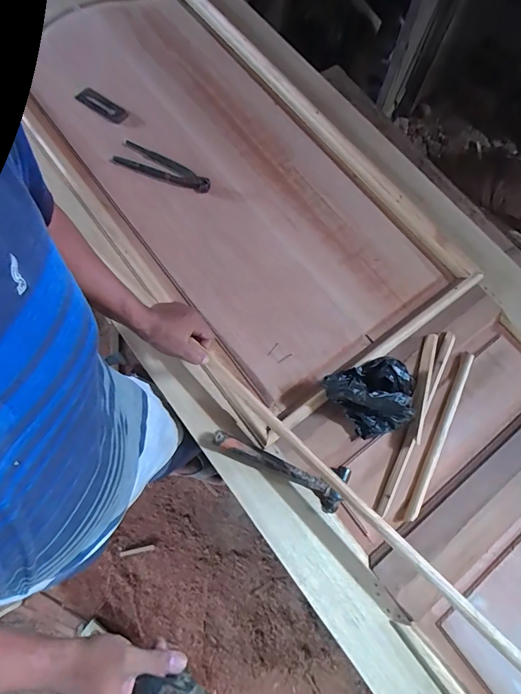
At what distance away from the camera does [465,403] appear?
775 mm

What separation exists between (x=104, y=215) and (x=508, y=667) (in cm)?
110.2

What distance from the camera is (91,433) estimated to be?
1.220ft

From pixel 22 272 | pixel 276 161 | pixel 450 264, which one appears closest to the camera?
pixel 22 272

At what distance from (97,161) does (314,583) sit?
3.189 ft

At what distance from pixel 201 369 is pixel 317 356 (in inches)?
8.99

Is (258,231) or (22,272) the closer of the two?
(22,272)

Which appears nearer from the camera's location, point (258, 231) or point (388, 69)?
point (258, 231)

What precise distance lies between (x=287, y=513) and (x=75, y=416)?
0.46 meters

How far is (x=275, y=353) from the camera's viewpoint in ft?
2.55

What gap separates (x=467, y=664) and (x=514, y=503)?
0.885 ft

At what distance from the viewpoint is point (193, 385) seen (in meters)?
0.74

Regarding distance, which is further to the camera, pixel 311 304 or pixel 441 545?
pixel 311 304

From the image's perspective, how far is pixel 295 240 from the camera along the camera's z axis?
0.87m

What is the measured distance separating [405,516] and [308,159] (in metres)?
0.81

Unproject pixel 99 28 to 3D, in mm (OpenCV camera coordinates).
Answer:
(-452, -893, 1115)

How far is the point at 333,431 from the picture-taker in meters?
0.74

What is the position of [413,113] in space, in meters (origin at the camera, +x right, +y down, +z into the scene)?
(0.788, -1.206, 2.051)

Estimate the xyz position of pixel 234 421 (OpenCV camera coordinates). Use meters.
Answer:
(-0.047, 0.136, 0.726)

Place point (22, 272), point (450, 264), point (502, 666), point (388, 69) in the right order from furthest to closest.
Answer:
point (388, 69)
point (450, 264)
point (502, 666)
point (22, 272)

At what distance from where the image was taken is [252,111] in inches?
39.83

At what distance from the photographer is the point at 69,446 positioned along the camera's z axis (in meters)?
0.34

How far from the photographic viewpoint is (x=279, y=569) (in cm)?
140.4
